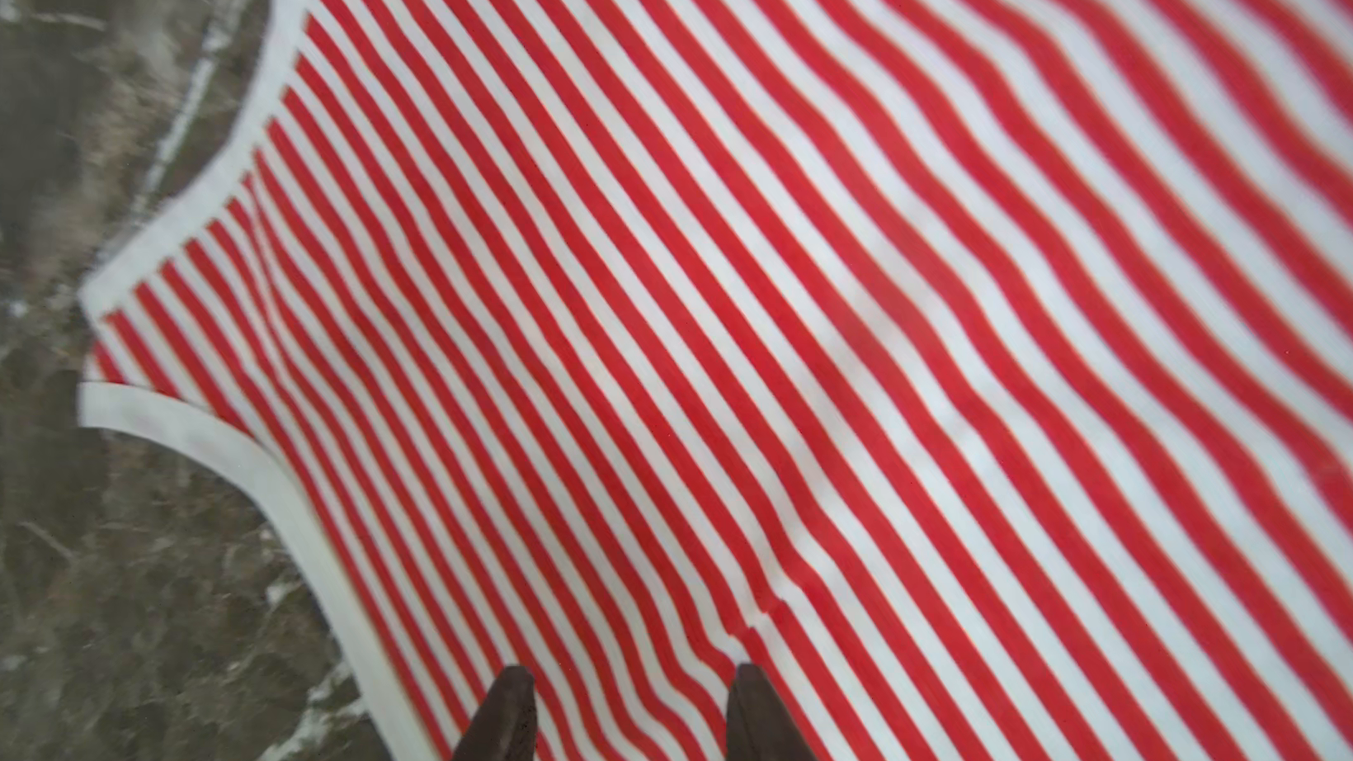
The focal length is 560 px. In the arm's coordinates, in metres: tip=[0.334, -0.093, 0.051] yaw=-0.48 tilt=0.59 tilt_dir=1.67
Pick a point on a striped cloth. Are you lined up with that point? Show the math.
Striped cloth: at (794, 281)
Going straight down, the gripper lands at: (685, 612)
Gap right in the picture ≈ 0.027 m
Gap up in the picture ≈ 0.072 m
Picture right, in the arm's axes = (cos(yaw), sin(yaw)) = (cos(-0.48), sin(-0.48)) = (0.887, -0.462)
Picture up, in the arm's axes = (-sin(yaw), cos(yaw)) = (0.462, 0.887)
Move = gap right × picture right + gap up × picture up = 0.027 × (0.887, -0.462) + 0.072 × (0.462, 0.887) = (0.057, 0.051) m
New position = tip + move = (0.334, -0.093) + (0.057, 0.051) = (0.391, -0.042) m
Length of the move = √(0.057² + 0.051²) = 0.076 m
Lined up (within 0.02 m)? 0.076 ≥ 0.02, so no
